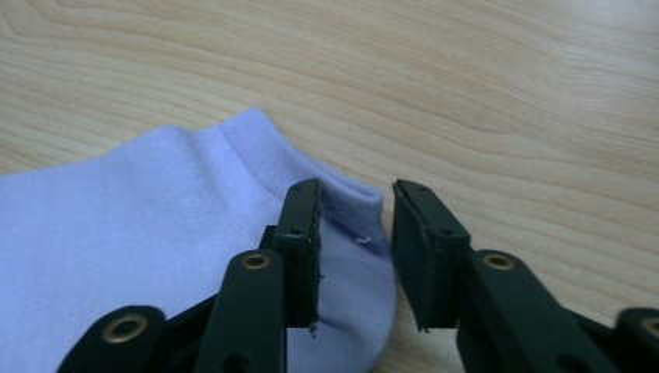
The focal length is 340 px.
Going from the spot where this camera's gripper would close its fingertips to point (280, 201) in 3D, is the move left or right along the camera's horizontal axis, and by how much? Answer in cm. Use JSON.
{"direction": "left", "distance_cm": 2.3}

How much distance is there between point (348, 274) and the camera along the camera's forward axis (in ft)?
0.290

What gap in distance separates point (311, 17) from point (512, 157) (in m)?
0.111

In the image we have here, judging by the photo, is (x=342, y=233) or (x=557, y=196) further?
(x=557, y=196)

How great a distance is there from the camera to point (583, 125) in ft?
0.432

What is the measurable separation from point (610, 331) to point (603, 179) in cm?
8.7

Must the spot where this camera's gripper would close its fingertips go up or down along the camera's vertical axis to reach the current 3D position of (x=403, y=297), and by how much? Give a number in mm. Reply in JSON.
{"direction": "down", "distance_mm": 22}

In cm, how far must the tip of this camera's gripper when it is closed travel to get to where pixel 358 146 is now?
2.7

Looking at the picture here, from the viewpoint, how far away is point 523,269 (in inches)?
2.50

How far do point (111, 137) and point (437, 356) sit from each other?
0.457ft

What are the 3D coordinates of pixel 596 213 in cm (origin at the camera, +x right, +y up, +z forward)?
(9.1, -0.9, 11.5)

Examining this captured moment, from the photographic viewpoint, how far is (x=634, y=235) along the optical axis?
0.363 feet

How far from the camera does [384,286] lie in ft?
0.285

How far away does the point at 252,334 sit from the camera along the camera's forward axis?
0.050 m

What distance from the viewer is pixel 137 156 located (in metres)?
0.104

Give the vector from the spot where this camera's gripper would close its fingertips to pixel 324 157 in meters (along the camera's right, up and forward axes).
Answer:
(-0.011, 0.017, 0.014)

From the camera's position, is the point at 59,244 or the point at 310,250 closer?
the point at 310,250

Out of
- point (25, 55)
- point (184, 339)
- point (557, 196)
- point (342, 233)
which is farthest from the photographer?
point (25, 55)

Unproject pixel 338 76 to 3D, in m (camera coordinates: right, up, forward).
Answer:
(0.004, 0.047, 0.145)

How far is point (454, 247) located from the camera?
0.224 ft

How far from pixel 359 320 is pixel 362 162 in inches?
2.36

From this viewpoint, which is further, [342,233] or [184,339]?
[342,233]

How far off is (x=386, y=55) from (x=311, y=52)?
0.033 meters

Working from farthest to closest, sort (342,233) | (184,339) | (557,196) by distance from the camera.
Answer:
(557,196)
(342,233)
(184,339)

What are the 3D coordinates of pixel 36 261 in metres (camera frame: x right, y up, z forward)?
(-0.082, -0.021, 0.094)

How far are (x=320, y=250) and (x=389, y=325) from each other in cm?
2.5

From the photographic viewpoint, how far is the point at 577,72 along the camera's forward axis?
0.145m
